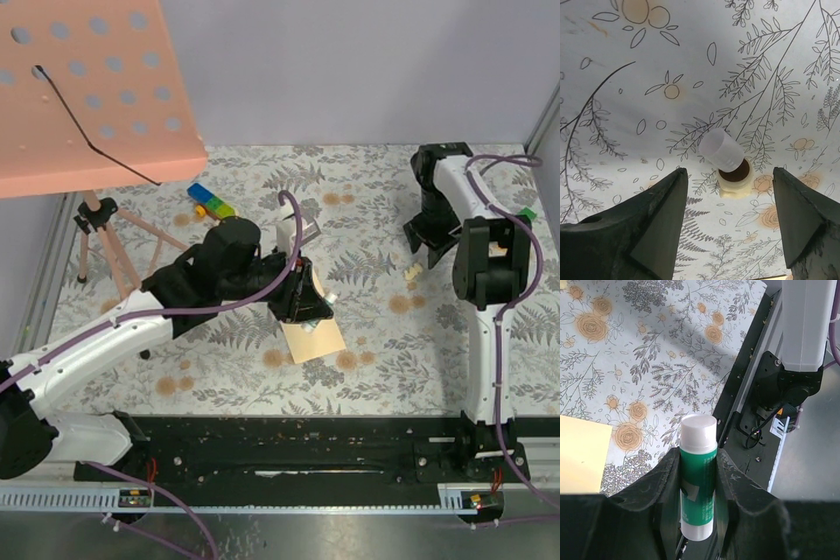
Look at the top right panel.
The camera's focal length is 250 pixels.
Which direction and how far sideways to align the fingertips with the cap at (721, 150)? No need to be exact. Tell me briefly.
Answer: Roughly 5 mm to the left for the cap at (721, 150).
